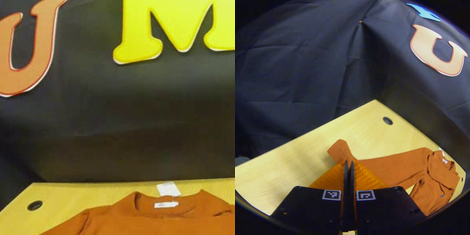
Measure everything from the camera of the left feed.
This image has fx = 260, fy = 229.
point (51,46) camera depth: 0.697 m
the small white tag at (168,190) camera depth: 0.679 m
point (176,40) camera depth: 0.577 m
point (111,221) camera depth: 0.588 m
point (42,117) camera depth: 0.766 m
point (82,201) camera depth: 0.749 m
